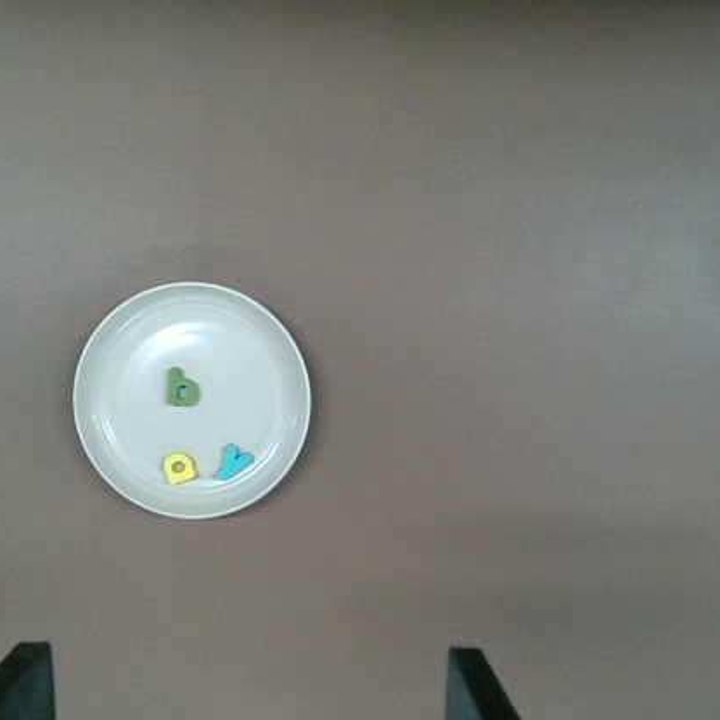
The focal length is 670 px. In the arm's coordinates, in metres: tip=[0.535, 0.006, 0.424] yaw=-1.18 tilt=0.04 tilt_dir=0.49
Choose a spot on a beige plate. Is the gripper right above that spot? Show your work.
Beige plate: pixel (125, 367)
Spot straight below the gripper: (285, 452)
Error right in the picture ≈ -0.136 m
Error up in the picture ≈ 0.073 m
Picture right, in the arm's axes = (cos(yaw), sin(yaw)) = (cos(-1.18), sin(-1.18)) = (0.381, -0.925)
Picture up, in the arm's axes = (-sin(yaw), cos(yaw)) = (0.925, 0.381)
Move = error right × picture right + error up × picture up = -0.136 × (0.381, -0.925) + 0.073 × (0.925, 0.381) = (0.016, 0.154) m
New position = tip + move = (0.535, 0.006) + (0.016, 0.154) = (0.551, 0.160) m
Length of the move = √(0.016² + 0.154²) = 0.155 m
Lined up (within 0.02 m)? 0.155 ≥ 0.02, so no
